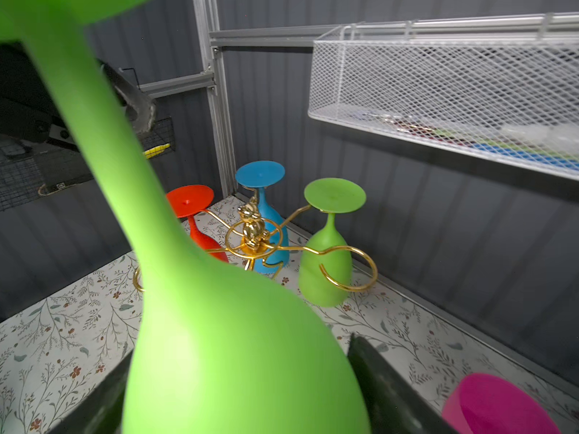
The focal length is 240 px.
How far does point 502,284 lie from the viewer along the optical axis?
0.488 metres

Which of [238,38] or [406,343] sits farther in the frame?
[238,38]

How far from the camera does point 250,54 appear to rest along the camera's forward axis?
0.614 metres

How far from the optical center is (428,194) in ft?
1.632

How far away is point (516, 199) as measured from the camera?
1.379 feet

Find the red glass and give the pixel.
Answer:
(190, 201)

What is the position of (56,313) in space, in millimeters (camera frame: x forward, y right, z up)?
(500, -545, -211)

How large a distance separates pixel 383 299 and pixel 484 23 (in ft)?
1.520

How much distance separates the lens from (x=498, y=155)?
29.8 centimetres

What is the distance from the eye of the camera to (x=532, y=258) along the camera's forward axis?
0.442 meters

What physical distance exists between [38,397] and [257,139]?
0.727m

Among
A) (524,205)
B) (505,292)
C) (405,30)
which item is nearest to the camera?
(405,30)

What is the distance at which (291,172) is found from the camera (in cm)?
70.9

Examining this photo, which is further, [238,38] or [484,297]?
[238,38]

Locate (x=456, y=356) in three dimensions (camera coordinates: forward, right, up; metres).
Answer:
(0.492, 0.294, -0.234)

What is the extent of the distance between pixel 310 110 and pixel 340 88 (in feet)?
0.220

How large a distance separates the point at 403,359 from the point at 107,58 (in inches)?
33.60

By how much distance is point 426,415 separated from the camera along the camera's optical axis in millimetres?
64
